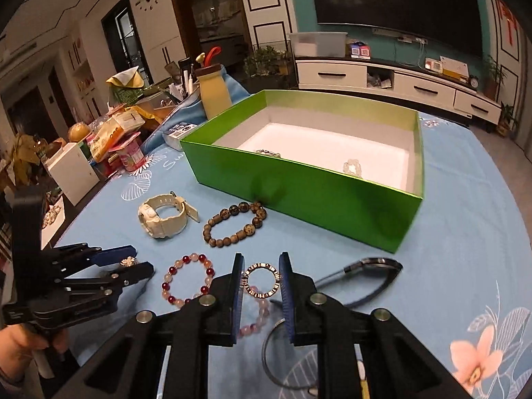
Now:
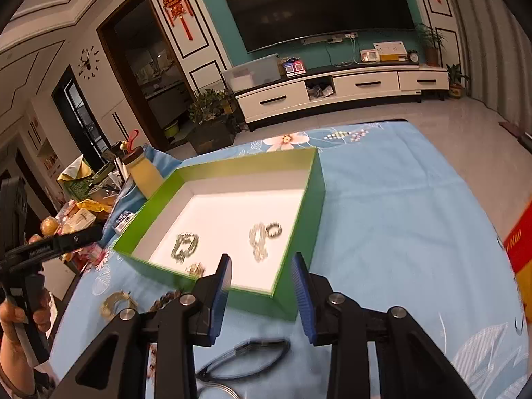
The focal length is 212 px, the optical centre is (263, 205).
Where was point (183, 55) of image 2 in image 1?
[251, 9]
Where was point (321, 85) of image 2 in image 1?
[380, 76]
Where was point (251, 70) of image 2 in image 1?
[318, 40]
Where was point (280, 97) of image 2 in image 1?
[339, 73]
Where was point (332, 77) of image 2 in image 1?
[393, 72]
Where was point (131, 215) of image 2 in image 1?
[192, 125]
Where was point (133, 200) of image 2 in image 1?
[192, 115]
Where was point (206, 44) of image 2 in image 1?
[277, 3]
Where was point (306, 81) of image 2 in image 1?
[368, 67]
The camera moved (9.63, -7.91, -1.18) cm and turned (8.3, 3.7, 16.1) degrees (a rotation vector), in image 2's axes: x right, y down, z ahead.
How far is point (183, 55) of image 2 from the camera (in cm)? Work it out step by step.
In image 1: (251, 9)
Lens distortion: too large to triangulate
Depth by eye ≈ 165.3 cm
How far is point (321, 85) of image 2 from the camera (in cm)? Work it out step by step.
In image 1: (380, 76)
Lens distortion: too large to triangulate
Depth by eye ≈ 159.8 cm
